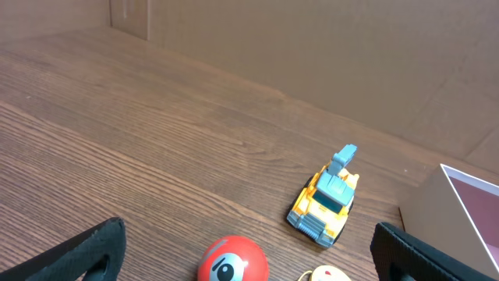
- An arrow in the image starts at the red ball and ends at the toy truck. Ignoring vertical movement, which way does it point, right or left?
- right
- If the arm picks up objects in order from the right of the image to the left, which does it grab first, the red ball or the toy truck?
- the toy truck
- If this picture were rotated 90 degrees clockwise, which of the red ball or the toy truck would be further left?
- the red ball
